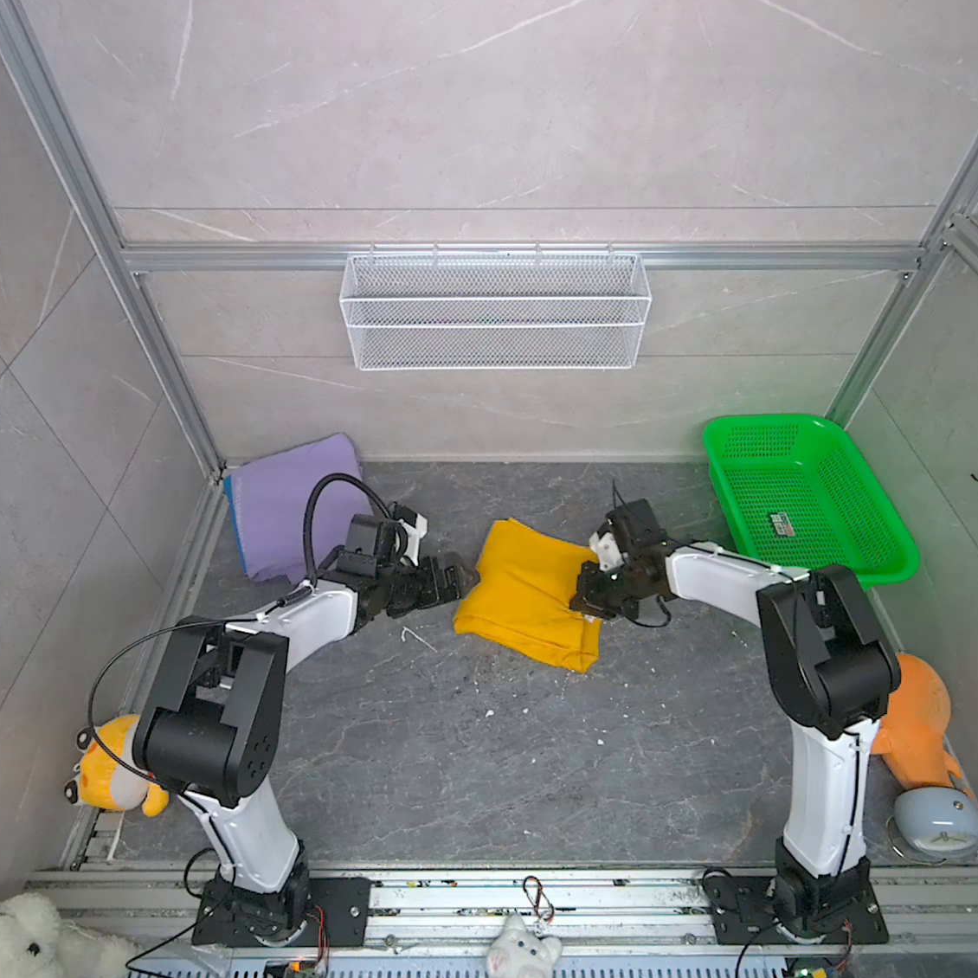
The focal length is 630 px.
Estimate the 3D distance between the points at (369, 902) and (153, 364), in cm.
88.1
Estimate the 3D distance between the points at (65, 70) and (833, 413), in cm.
127.4
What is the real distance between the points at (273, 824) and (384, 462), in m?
0.744
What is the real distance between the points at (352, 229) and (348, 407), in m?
0.332
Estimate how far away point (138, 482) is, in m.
1.018
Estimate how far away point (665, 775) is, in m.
0.857
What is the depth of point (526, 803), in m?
0.832
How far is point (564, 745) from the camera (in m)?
0.884
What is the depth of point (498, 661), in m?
0.963
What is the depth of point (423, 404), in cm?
116.7
